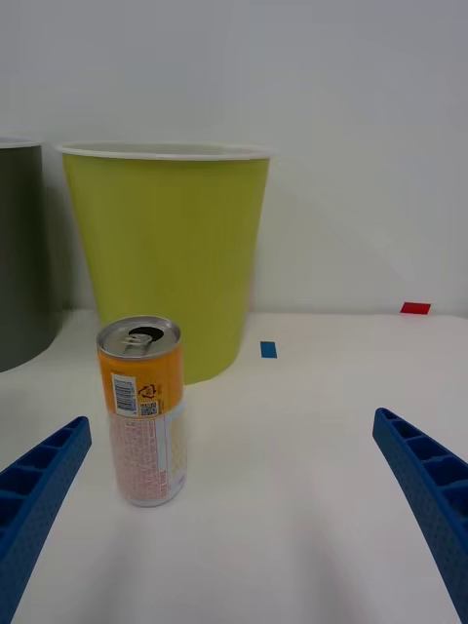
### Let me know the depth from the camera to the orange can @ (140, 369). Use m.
approx. 0.220 meters

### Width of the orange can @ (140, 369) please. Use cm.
approx. 4.6 centimeters

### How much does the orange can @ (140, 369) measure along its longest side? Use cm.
approx. 13.7 centimeters

